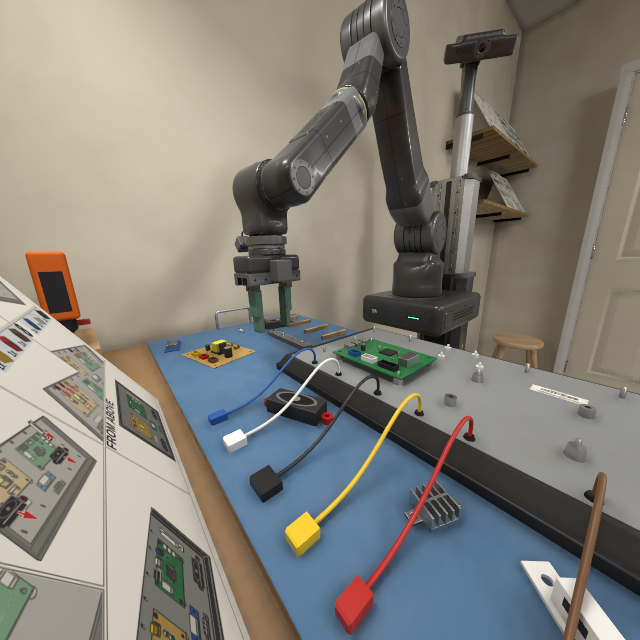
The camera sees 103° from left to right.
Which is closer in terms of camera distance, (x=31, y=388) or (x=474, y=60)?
(x=31, y=388)

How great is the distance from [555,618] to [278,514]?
17.4 centimetres

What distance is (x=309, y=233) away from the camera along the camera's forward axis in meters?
0.919

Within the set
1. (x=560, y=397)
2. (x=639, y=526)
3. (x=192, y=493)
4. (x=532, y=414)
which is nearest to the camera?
(x=639, y=526)

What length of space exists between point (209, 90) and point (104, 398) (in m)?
0.783

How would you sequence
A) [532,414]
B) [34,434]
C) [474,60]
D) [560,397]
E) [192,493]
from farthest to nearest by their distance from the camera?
[474,60]
[560,397]
[532,414]
[192,493]
[34,434]

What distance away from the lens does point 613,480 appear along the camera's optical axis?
18.8cm

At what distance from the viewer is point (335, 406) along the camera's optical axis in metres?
0.340

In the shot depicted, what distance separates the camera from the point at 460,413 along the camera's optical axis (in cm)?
27.1

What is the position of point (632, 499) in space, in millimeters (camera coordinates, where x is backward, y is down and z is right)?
(-174, 124, 216)

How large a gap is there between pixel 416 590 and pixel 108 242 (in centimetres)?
76.3

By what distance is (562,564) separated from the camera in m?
0.164

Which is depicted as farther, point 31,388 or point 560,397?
point 560,397

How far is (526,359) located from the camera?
1.893m

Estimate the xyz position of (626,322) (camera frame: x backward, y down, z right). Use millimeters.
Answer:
(-1564, 16, 1906)

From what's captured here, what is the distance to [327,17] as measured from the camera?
81.5 cm

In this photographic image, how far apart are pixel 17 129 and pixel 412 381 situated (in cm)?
81.9

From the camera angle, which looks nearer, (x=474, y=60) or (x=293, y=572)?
(x=293, y=572)

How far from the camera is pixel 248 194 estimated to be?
0.383 meters

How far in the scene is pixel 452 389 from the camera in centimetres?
31.8

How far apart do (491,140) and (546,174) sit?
2.739 feet

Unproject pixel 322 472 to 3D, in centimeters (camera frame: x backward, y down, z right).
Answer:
(-23.7, 14.4, 0.2)

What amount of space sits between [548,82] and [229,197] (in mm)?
2422
